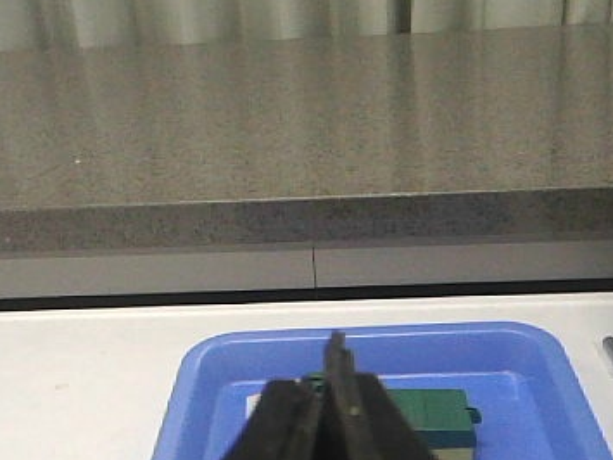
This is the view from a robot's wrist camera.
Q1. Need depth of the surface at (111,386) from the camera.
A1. approximately 63.1 cm

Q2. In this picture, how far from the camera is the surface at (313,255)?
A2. approximately 71.8 cm

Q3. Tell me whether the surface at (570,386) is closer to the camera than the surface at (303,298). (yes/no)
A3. yes

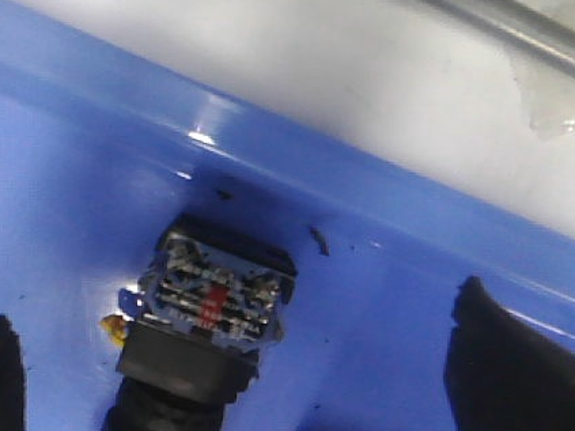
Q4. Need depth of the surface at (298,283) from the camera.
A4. approximately 19.2 cm

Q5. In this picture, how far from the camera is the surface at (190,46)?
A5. approximately 18.3 cm

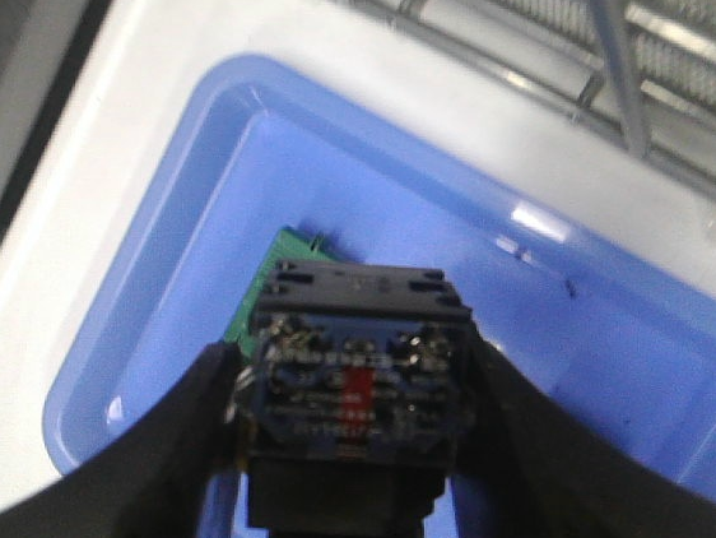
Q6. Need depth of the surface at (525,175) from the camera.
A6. approximately 32.3 cm

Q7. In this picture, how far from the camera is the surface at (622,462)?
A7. approximately 8.0 cm

